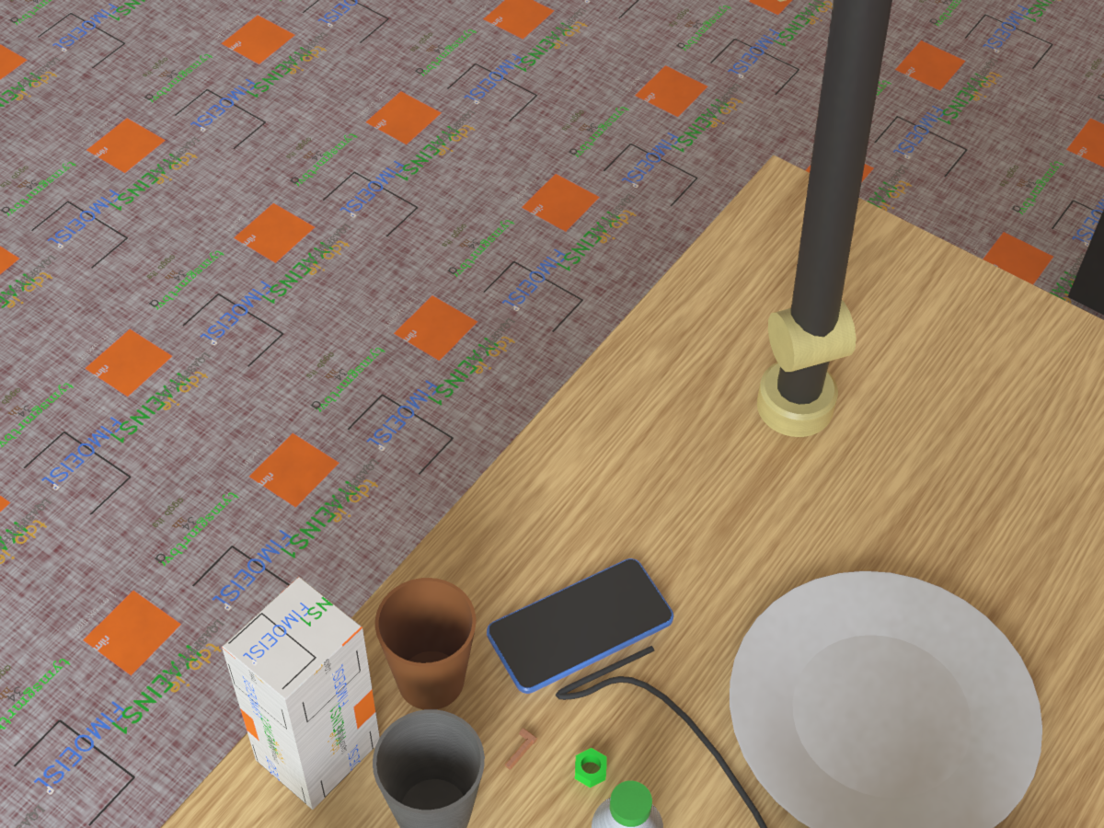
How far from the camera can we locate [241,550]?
2.302 metres

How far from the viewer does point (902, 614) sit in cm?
145.3

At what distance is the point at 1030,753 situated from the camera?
4.488 feet

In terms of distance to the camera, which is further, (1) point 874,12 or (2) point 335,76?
(2) point 335,76

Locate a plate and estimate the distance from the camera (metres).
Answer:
[884, 707], 1.407 metres

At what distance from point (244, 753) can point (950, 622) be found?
0.615 metres

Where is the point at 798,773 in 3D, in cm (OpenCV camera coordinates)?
(20.2, 29.5, 136.3)

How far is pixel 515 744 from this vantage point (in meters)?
1.385

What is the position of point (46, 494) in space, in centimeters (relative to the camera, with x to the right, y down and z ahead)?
(-71.7, 11.4, 235.2)

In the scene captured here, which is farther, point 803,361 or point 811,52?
point 811,52

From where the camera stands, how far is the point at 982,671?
142.1 cm

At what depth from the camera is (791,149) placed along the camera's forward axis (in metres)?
2.784

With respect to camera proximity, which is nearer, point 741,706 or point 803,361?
point 741,706

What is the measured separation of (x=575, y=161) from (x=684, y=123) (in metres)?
0.208

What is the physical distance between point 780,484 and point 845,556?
0.094m

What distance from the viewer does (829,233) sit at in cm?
138.3

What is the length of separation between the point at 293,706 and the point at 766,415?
57.6 cm

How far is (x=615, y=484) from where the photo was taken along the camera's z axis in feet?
5.058
